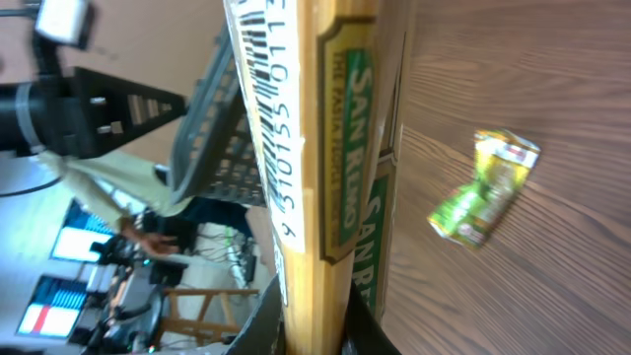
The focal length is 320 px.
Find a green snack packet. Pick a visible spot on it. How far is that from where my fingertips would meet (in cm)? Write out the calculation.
Where the fingertips would meet: at (311, 293), depth ~ 9.5 cm
Green snack packet: at (463, 220), depth ~ 34.0 cm
Ahead = object depth - fingertip depth = 34.0 - 9.5 = 24.5 cm
Right of the fingertips ~ 16.2 cm
Down from the fingertips ~ 1.2 cm
Straight-line distance = sqrt(ahead**2 + right**2 + down**2) = sqrt(24.5**2 + 16.2**2 + 1.2**2) = 29.4 cm
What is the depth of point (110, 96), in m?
0.249
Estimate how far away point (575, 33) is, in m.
0.364
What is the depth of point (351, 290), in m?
0.081
